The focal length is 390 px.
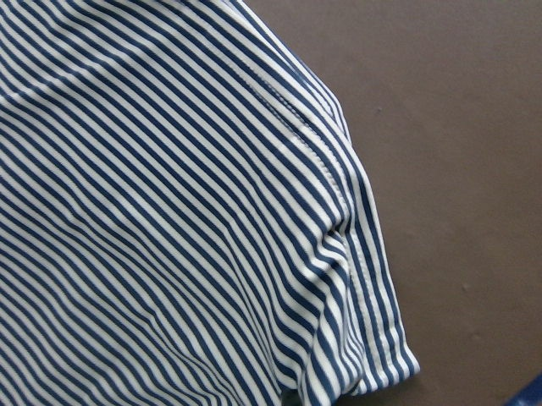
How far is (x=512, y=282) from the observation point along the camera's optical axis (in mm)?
192

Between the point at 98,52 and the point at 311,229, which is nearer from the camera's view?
the point at 311,229

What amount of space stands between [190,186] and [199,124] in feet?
0.106

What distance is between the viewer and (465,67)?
0.647 ft

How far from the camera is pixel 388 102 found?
199 mm

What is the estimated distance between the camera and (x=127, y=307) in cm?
20.4

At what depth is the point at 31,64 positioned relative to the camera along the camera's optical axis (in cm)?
21.5

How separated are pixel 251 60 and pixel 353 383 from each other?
166 millimetres

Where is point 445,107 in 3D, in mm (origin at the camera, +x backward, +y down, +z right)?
(-197, -47, 87)

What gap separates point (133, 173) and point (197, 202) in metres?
0.038

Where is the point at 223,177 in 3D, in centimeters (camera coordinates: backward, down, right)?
(-19.7, -1.2, -2.4)

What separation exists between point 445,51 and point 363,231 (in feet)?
0.331

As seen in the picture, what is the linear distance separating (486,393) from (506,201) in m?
0.095

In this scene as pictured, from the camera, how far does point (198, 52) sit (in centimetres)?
20.4

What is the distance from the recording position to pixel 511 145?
194mm

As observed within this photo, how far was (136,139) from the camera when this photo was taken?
205 mm

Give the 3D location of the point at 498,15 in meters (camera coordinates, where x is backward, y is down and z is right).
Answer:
(-0.197, -0.095, 0.115)

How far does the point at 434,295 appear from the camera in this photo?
7.62 inches

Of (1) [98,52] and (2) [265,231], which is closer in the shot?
(2) [265,231]

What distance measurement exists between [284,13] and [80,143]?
128 millimetres
